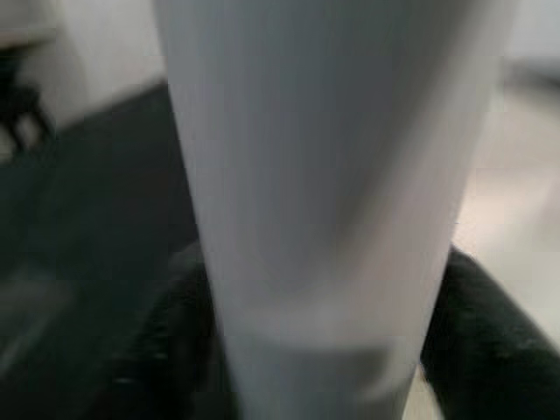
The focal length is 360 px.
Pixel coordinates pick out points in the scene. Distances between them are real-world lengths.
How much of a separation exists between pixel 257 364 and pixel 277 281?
0.02 meters

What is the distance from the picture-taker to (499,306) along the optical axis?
6.2 cm

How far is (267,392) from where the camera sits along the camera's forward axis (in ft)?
0.21

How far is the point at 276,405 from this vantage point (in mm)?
66

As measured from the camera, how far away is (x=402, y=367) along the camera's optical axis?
65 millimetres

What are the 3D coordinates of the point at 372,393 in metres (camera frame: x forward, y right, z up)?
(0.064, 0.017, -0.034)

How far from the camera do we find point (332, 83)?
0.05m

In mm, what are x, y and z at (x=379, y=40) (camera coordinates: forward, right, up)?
(48, 13, 22)

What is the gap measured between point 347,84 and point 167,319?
0.162ft

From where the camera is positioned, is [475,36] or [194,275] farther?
[194,275]

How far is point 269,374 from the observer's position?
63 mm

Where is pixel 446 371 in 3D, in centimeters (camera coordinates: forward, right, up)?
(6.4, 3.0, -3.0)

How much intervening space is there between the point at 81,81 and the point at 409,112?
3.306 ft

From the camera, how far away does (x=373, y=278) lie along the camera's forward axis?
0.177ft

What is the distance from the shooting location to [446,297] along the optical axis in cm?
6.6

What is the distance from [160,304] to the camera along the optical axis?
6.6 cm

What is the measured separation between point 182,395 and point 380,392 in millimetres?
36

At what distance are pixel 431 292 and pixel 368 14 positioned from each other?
4.5 cm

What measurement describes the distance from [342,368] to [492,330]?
2.6 centimetres
